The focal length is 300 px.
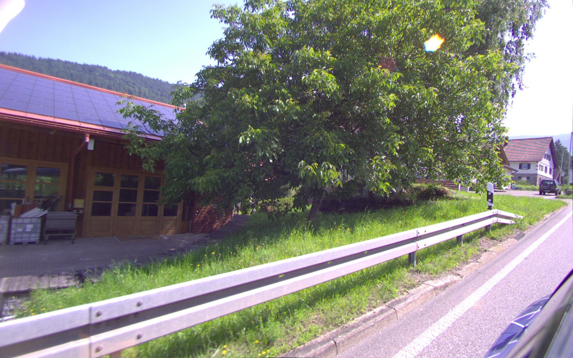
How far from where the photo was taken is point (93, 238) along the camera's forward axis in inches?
594

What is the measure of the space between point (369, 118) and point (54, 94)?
1584 cm

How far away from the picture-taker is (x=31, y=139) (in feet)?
45.5

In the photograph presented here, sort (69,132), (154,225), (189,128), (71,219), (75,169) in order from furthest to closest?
(154,225), (75,169), (71,219), (69,132), (189,128)

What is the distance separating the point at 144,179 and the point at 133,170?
0.74 metres

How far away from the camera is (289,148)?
759 cm

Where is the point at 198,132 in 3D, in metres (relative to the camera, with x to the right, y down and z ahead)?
(-2.59, -1.30, 9.17)

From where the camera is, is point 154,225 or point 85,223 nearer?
point 85,223

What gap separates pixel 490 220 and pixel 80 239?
56.0ft

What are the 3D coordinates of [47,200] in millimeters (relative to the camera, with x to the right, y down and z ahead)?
(-11289, 1160, 14192)

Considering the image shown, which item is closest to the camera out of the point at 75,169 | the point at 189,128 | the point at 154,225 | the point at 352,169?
the point at 352,169

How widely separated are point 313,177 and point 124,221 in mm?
13768

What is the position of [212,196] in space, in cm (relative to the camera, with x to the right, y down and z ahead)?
(-223, 65, 943)

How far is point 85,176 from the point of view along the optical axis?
1527cm

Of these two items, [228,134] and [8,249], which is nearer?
[228,134]

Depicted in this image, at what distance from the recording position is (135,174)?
1677cm

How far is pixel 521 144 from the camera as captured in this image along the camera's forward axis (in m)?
69.0

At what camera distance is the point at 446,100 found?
9282 millimetres

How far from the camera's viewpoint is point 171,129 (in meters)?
9.00

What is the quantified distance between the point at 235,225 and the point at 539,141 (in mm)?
80569

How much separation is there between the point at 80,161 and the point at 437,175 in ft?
56.0

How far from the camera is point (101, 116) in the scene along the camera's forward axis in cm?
1388

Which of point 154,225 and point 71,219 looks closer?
point 71,219
